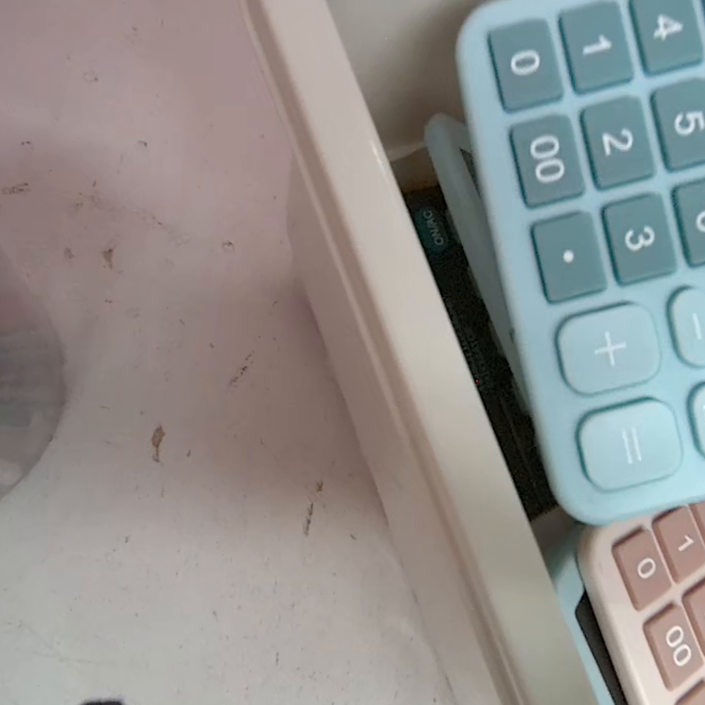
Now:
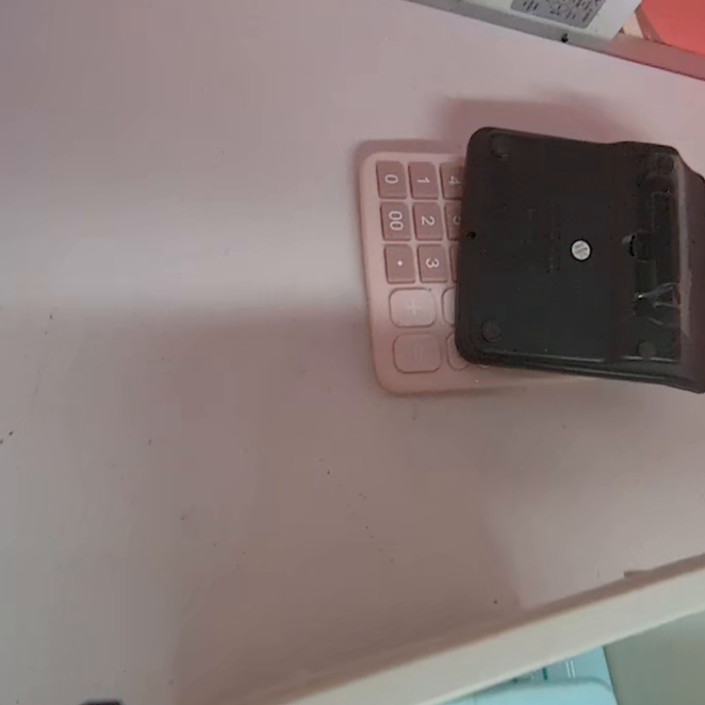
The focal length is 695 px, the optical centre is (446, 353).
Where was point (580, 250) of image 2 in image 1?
out of view
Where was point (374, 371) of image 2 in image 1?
out of view
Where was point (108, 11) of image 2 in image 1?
out of view
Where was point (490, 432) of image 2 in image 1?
out of view
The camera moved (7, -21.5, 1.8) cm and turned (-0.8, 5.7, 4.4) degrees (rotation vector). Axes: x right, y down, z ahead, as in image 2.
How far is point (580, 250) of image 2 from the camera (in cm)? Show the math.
In image 1: out of view, so can't triangulate
Estimated depth ≈ 35.0 cm
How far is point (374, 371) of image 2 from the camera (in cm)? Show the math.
In image 1: out of view, so can't triangulate
Estimated depth ≈ 34.4 cm
